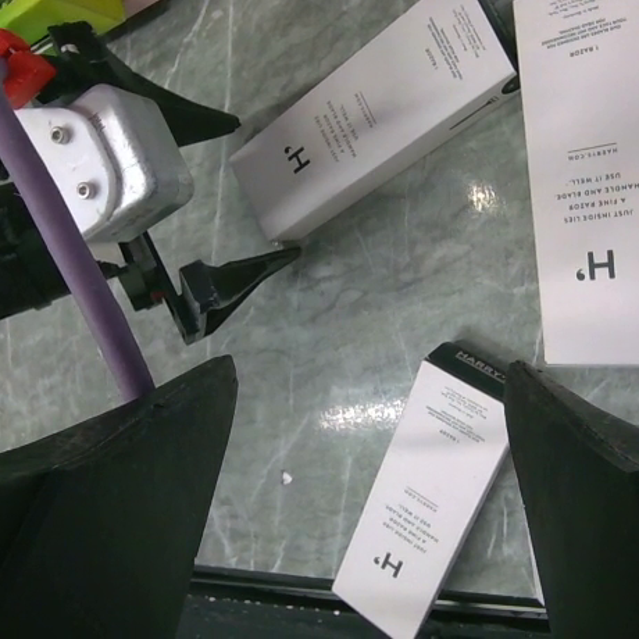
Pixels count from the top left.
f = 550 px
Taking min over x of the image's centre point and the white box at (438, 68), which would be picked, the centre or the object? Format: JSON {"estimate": "the centre"}
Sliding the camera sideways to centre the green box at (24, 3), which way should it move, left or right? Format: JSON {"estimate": "left"}
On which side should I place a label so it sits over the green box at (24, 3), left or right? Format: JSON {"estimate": "left"}
